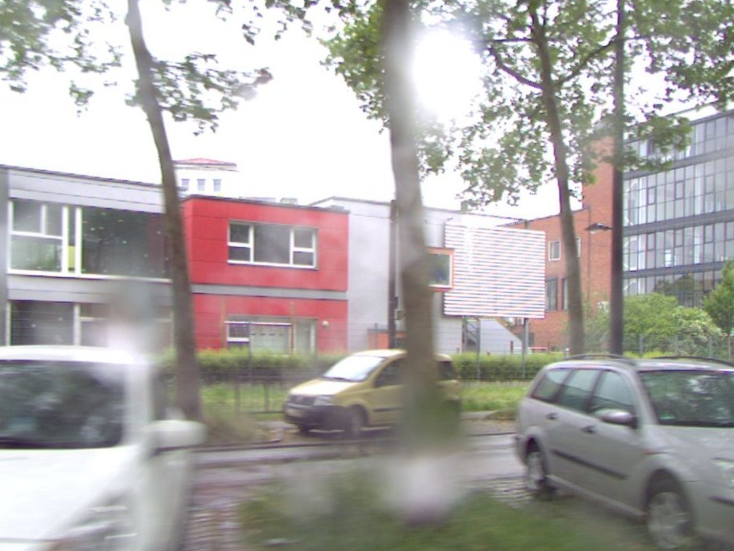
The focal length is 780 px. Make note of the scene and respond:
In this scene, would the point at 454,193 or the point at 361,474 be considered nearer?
the point at 361,474

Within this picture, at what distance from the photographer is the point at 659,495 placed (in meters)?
6.19

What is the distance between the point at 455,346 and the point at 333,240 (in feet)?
26.3

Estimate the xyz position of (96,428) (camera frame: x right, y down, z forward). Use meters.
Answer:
(-1.70, 0.91, 4.68)

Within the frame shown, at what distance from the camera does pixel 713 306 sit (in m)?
43.4

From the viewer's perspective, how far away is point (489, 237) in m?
37.9

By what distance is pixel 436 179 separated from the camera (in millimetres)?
5919

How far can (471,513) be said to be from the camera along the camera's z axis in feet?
21.8

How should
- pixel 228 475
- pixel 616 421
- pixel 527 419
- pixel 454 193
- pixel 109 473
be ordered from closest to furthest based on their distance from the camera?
pixel 109 473 → pixel 616 421 → pixel 527 419 → pixel 228 475 → pixel 454 193

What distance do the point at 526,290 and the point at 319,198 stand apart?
38.0ft

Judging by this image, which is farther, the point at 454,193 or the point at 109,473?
the point at 454,193

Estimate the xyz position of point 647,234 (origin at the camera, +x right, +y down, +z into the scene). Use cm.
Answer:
(2121, -284, 6487)

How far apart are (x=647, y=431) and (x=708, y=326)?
41.8 meters

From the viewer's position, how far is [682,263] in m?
57.4

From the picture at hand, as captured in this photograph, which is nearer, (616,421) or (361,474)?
(616,421)

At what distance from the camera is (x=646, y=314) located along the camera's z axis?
46.7 meters

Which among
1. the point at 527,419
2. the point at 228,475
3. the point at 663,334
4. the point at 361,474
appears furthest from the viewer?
the point at 663,334

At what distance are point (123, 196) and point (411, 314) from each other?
2562 centimetres

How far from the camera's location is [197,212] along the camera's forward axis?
2921cm

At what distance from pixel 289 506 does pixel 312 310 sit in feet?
83.1

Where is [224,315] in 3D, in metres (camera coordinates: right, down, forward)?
(-5.51, 1.46, 29.62)

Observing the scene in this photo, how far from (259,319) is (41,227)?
8.91 metres

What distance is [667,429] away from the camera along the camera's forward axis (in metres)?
6.39
